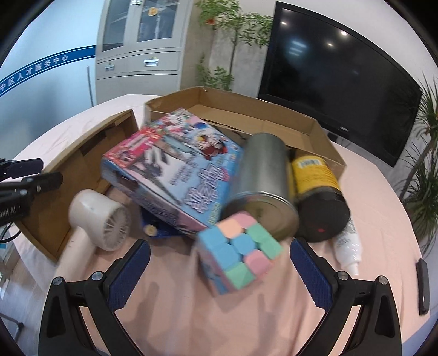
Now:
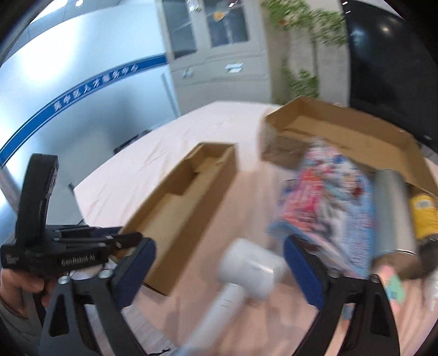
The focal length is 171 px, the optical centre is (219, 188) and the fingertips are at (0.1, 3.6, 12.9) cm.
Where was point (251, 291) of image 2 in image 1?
[87, 231]
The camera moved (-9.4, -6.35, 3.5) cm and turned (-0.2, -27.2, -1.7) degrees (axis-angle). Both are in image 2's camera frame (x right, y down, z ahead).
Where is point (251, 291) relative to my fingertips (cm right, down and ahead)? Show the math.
In image 1: (87, 231)
Lens distortion: too large to triangulate
Estimated depth ≈ 16.1 cm
Right of the camera ≈ 3.5 cm
Down from the camera ≈ 11.4 cm
From the fingertips = (right, down, depth) − fingertips = (3.5, 11.4, 16.1) − (0.1, 3.6, 12.9) = (3.4, 7.8, 3.2) cm
If I closed now, would that point be between the fingertips? no
